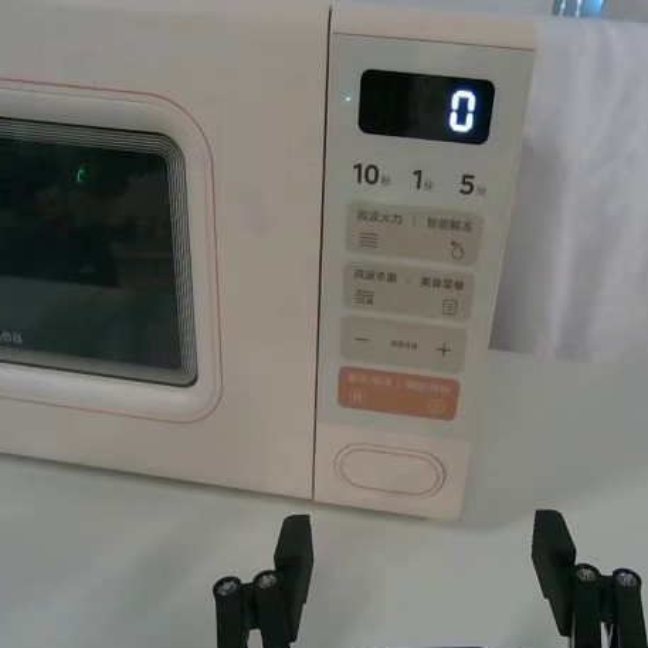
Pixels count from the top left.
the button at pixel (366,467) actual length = 58 mm
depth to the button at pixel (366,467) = 294 mm
